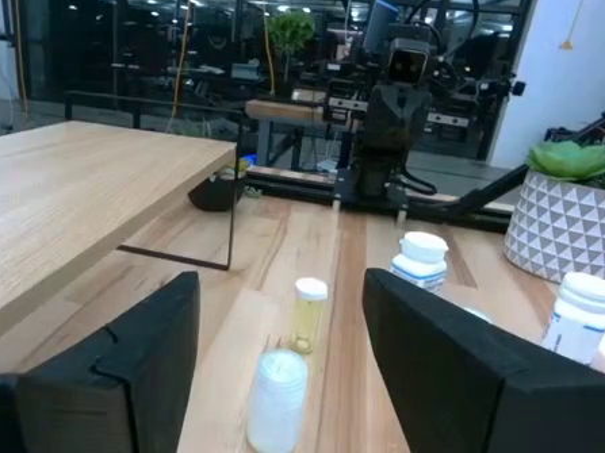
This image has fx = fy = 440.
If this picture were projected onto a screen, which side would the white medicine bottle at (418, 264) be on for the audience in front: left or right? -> right
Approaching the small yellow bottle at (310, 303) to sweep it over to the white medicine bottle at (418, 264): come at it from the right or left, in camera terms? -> left
